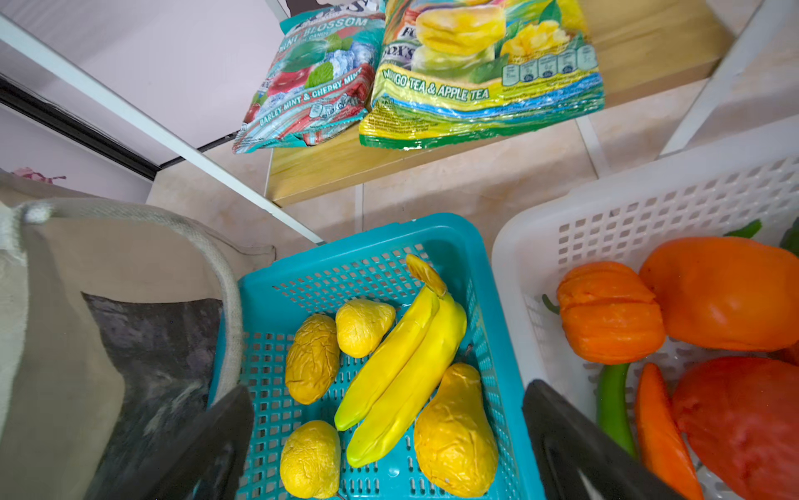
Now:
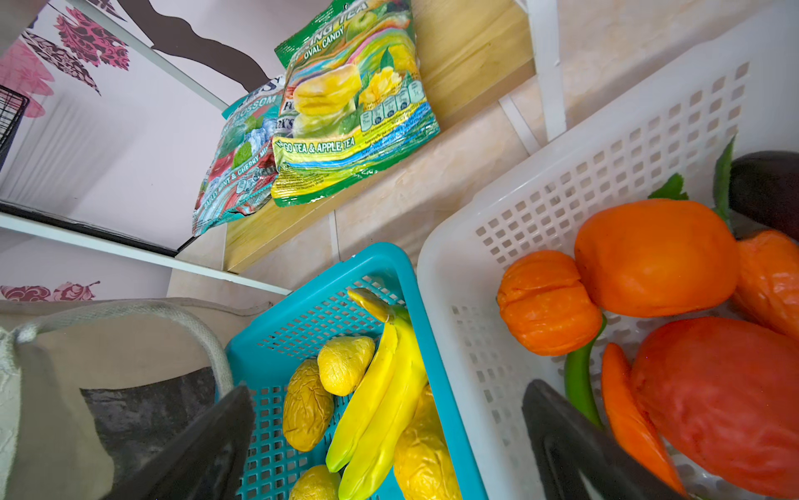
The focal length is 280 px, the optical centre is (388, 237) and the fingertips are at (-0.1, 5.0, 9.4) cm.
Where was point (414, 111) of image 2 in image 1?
[579, 79]
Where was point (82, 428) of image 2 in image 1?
[91, 338]
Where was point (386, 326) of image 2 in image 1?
[420, 299]
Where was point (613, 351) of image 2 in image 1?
[652, 371]
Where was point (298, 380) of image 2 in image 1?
[309, 333]
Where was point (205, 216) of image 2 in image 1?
[257, 133]
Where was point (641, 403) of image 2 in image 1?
[683, 423]
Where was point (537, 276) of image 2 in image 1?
[613, 285]
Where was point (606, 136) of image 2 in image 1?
[730, 165]
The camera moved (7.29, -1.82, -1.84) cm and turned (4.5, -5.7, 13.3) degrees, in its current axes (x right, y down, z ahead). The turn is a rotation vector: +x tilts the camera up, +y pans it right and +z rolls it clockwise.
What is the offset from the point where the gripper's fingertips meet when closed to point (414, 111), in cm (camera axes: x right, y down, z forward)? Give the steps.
Match in image 1: (579, 79)
Lens distortion: small
Without the rotation = (579, 79) rotated by (-4.5, 5.7, -13.3) degrees = (571, 54)
Parallax in x = 571 - 414 = 157 px
Pixels from centre = 571 - 388 = 183 px
Depth = (focal length * move right - pixels from centre * move ahead) / parallax = (280 * 7.29 - 183 * (-1.84)) / 157 = (2041.2 - (-336.72)) / 157 = 2377.92 / 157 = 15.1 cm
Right of the camera: about 1.4 cm
Down from the camera: about -6.4 cm
Offset = (right, down, depth) - fingertips = (1.4, -6.4, 15.1) - (-0.1, 5.0, 9.4) = (1.5, -11.4, 5.7) cm
Between the fingers? no
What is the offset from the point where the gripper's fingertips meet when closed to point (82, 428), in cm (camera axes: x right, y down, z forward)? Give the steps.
Match in image 1: (91, 338)
Lens distortion: small
Without the rotation = (91, 338) rotated by (-4.5, 5.7, -13.3) degrees = (165, 413)
Parallax in x = 165 - 82 = 83 px
Pixels from centre = 165 - 388 = -223 px
Depth = (focal length * move right - pixels from centre * move ahead) / parallax = (280 * 7.29 - (-223) * (-1.84)) / 83 = (2041.2 - 410.32) / 83 = 1630.88 / 83 = 19.6 cm
Right of the camera: about -21.4 cm
Down from the camera: about 12.6 cm
Offset = (right, down, depth) - fingertips = (-21.4, 12.6, 19.6) - (-0.1, 5.0, 9.4) = (-21.3, 7.6, 10.2) cm
Between the fingers? no
